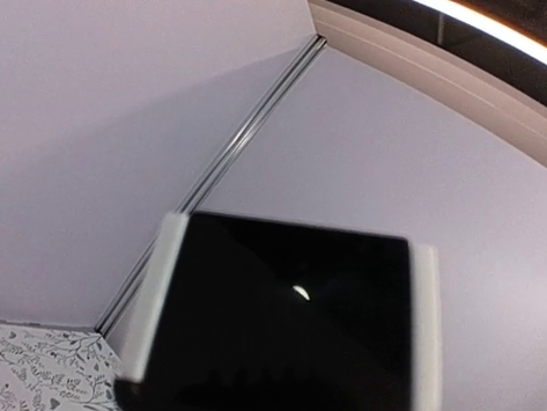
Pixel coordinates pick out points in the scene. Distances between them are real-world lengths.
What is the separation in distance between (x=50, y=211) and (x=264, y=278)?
68.0 centimetres

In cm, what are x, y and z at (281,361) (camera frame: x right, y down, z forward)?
(0.1, 2.3, 5.6)

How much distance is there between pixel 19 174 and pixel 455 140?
851mm

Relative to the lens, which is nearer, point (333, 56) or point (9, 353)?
point (9, 353)

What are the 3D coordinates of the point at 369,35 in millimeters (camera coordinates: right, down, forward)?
(678, -1205, 2569)

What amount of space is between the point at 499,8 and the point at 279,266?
2764mm

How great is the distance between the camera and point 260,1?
0.745 m

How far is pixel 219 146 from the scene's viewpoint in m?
0.920

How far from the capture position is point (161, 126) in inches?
28.99

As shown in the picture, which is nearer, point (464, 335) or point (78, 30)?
point (78, 30)

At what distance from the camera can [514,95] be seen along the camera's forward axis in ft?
6.915

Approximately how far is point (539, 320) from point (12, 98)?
99.6 cm

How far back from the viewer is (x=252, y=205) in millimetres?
902

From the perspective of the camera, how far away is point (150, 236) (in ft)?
2.954

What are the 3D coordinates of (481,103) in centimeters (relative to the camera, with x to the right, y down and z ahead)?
(131.3, -65.1, 221.0)

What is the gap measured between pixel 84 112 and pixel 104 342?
1.803 feet

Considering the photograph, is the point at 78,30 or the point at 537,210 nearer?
the point at 78,30

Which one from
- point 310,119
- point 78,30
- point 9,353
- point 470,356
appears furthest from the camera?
point 310,119

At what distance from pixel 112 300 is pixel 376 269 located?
962mm

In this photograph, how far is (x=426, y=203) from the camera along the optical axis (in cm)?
78.8

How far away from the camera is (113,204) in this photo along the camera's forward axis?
74.4cm

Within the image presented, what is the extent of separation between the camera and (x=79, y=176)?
639 mm

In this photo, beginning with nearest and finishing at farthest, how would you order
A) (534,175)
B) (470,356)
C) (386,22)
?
1. (470,356)
2. (534,175)
3. (386,22)
